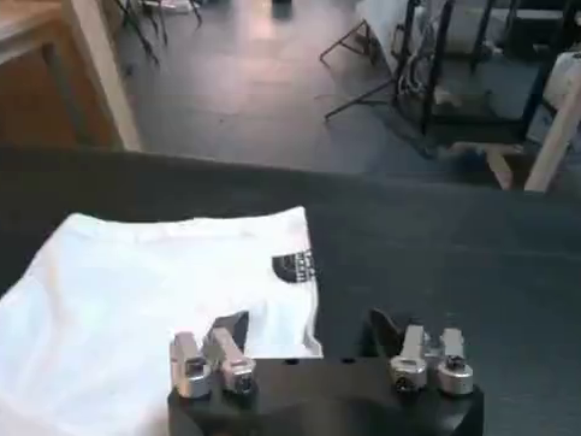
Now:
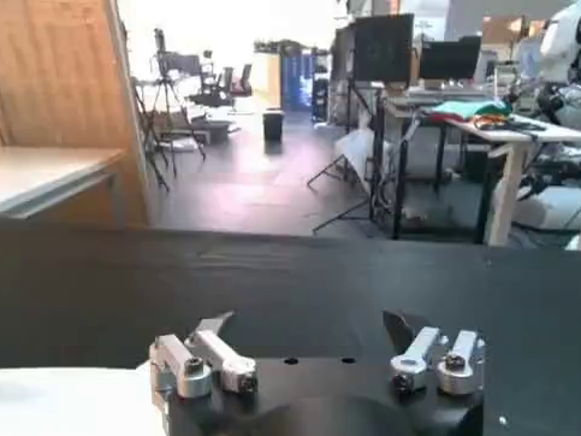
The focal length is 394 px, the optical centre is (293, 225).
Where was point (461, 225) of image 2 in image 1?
[501, 116]
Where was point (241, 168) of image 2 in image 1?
[242, 35]
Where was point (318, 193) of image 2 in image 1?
[332, 69]
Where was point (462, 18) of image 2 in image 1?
out of view
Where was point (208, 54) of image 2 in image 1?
out of view
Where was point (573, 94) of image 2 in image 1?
out of view
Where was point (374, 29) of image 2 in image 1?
out of view
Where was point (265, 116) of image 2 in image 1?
out of view
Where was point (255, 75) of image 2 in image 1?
out of view
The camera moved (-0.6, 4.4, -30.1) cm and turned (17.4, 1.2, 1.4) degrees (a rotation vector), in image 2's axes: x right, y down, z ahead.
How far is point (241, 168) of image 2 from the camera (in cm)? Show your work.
Same point in image 1: (242, 35)
Lens distortion: small
Corrected for the turn = (242, 35) rotated by (-17.4, -1.2, -1.4) degrees = (236, 168)
Disparity in x = 236 - 241 = -5 px, too small to triangulate
Estimated depth ≈ 432.0 cm
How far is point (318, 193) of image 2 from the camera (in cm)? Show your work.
Same point in image 1: (332, 69)
Lens distortion: small
Corrected for the turn = (332, 69) rotated by (-17.4, -1.2, -1.4) degrees = (319, 195)
Disparity in y = 195 - 193 = 2 px, too small to triangulate
Estimated depth ≈ 351.6 cm
